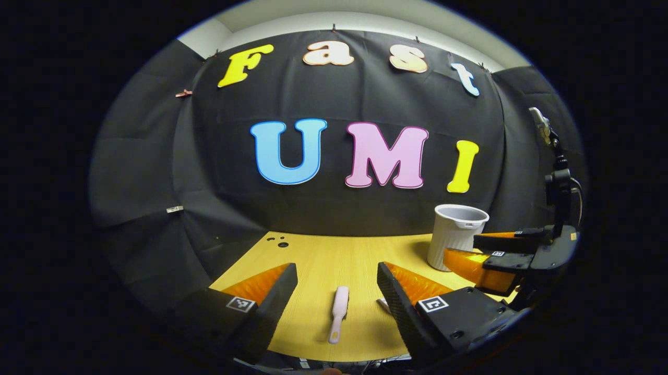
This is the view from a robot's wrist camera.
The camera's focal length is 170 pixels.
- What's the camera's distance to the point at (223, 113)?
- I'd estimate 50.1 centimetres.
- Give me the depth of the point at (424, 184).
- 57.2 centimetres.
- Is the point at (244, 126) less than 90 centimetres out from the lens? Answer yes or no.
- yes
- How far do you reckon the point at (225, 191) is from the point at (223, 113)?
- Straight line: 37.5 centimetres.
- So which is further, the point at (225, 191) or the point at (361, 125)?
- It's the point at (225, 191).
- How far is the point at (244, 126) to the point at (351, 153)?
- I get 41.8 centimetres.
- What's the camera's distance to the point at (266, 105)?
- The point at (266, 105) sits about 49.5 centimetres away.
